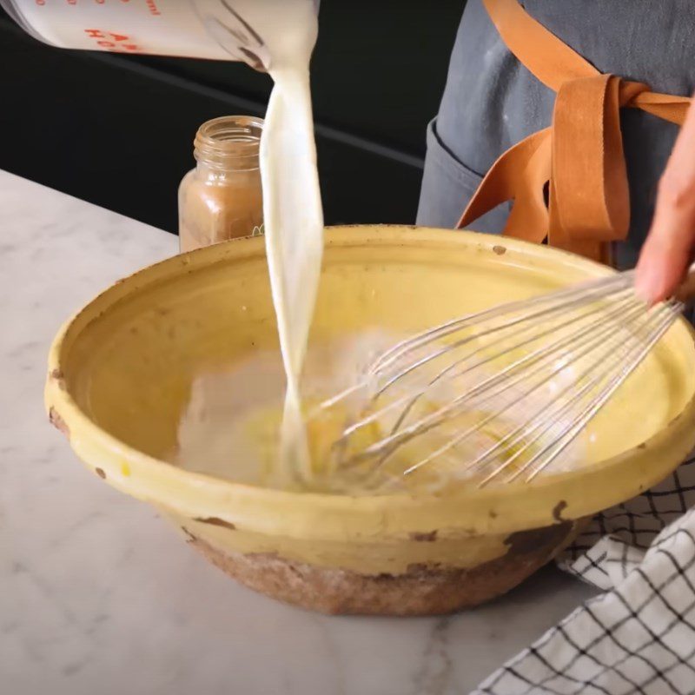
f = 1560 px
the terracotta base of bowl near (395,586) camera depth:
63.7 centimeters
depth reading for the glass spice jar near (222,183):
85.7 centimeters
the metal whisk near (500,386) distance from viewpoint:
77.0 centimeters
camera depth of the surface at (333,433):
74.7 centimeters
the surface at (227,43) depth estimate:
67.6 centimeters
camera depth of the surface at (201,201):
86.7 centimeters
